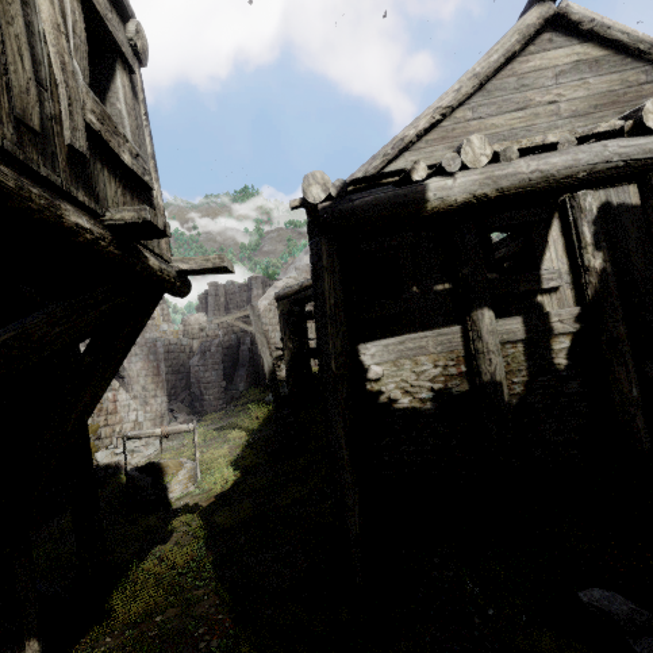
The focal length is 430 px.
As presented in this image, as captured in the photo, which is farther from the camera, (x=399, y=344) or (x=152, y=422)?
(x=152, y=422)

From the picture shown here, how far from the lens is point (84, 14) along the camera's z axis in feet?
12.4

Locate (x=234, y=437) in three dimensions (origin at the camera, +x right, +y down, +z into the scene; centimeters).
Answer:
(-365, 441, 1658)

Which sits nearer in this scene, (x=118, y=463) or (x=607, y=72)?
(x=607, y=72)

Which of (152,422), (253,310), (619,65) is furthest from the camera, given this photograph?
(152,422)

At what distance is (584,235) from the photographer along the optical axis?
26.0 feet

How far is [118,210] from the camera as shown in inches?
125

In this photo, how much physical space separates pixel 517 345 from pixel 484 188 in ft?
10.4

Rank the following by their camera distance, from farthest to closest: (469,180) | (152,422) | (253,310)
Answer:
(152,422) → (253,310) → (469,180)

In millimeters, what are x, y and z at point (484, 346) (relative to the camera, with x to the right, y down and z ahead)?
(2706, 383, 7662)

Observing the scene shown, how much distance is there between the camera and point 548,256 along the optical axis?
811 centimetres

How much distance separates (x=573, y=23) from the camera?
8253mm

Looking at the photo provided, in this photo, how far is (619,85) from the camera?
841 centimetres

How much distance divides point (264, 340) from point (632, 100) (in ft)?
33.2

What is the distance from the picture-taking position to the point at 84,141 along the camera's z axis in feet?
10.0

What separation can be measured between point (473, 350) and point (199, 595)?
614 cm

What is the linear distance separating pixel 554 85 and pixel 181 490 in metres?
12.7

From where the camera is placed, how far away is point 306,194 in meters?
6.20

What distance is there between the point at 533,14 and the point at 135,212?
27.5ft

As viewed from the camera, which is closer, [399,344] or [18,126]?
[18,126]

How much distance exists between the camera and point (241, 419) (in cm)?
1901

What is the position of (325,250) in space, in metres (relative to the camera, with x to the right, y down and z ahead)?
(-0.04, -1.02, 6.08)

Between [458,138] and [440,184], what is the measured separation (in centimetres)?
302
